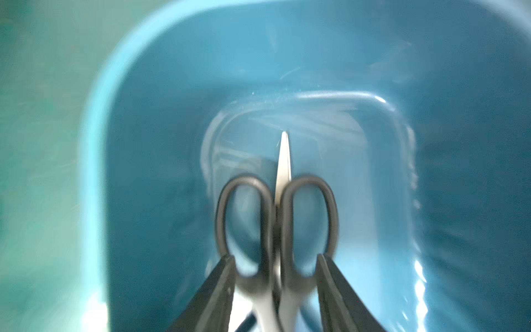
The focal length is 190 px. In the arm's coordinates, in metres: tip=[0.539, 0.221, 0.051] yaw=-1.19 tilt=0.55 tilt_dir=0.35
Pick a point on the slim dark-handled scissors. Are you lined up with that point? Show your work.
Slim dark-handled scissors: at (277, 288)
Where the gripper would land: (273, 258)
Offset right in the picture ≈ 0.002 m
Offset up in the picture ≈ -0.015 m
Picture right, in the arm's axes = (cos(yaw), sin(yaw)) = (cos(-1.19), sin(-1.19)) = (0.372, -0.928)
Picture up, in the arm's axes = (-sin(yaw), cos(yaw)) = (0.928, 0.372)
Move = offset right · picture right + offset up · picture up = 0.002 · (0.372, -0.928) + (-0.015) · (0.928, 0.372) = (-0.013, -0.007) m
Target = tip + move = (0.539, 0.221) + (-0.013, -0.007) = (0.526, 0.214) m
Length of the move = √((-0.013)² + (-0.007)²) = 0.015 m
Lined up (within 0.02 m)? 0.015 < 0.02, so yes
